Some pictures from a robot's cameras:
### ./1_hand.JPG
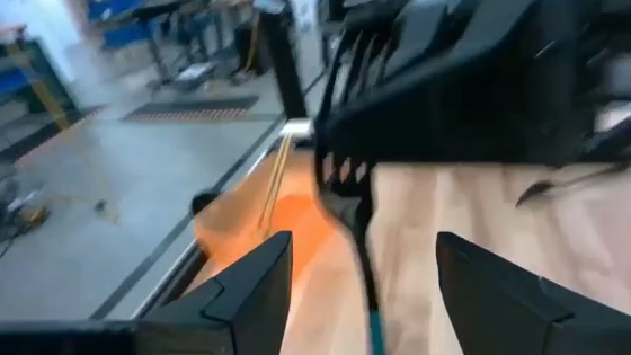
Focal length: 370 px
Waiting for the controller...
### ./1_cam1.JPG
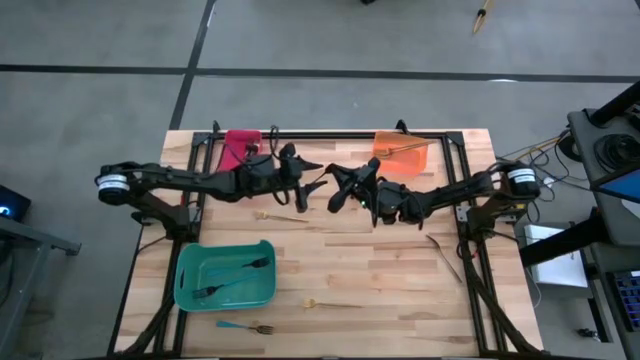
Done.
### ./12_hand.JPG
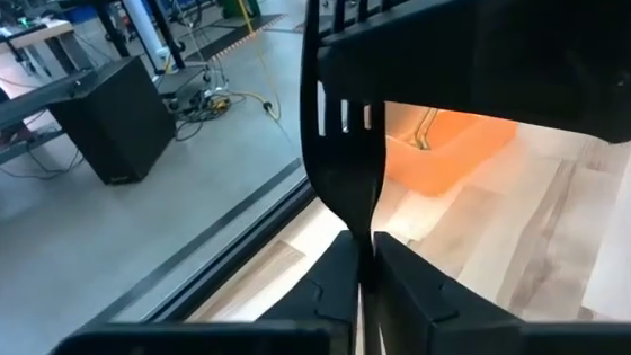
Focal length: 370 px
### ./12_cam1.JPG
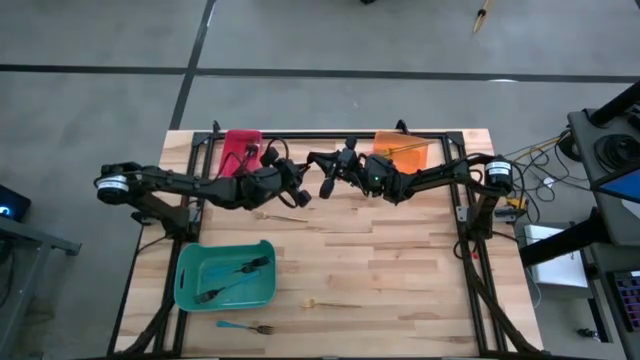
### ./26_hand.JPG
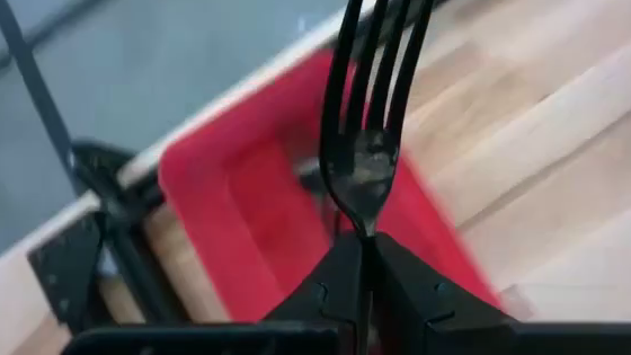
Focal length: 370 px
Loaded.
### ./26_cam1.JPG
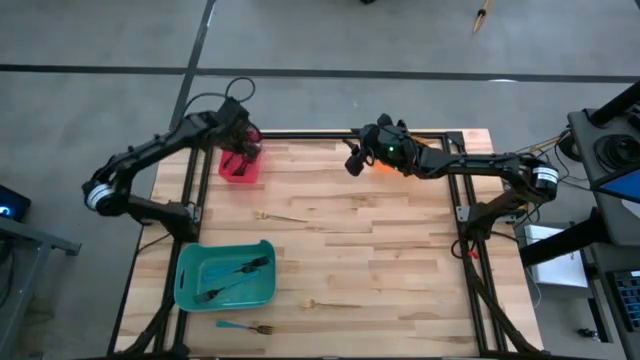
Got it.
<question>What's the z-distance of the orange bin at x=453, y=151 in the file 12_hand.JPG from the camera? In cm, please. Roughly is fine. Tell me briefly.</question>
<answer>About 36 cm.</answer>
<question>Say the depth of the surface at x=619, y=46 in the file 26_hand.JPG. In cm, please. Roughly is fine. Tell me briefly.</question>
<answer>The depth is 23 cm.</answer>
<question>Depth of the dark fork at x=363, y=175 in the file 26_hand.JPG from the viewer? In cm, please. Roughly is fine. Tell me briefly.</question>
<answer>9 cm from the camera.</answer>
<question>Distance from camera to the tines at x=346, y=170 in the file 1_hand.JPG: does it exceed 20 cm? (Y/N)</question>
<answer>N</answer>
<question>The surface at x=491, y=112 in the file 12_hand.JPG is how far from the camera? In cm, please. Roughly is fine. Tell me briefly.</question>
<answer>It's roughly 9 cm from the lens.</answer>
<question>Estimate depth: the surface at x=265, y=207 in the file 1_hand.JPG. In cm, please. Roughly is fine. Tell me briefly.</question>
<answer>Its depth is about 49 cm.</answer>
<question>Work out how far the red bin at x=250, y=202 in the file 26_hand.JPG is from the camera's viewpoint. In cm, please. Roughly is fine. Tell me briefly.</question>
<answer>The depth is 27 cm.</answer>
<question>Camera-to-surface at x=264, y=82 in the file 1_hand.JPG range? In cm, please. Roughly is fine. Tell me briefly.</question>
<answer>It's 411 cm away.</answer>
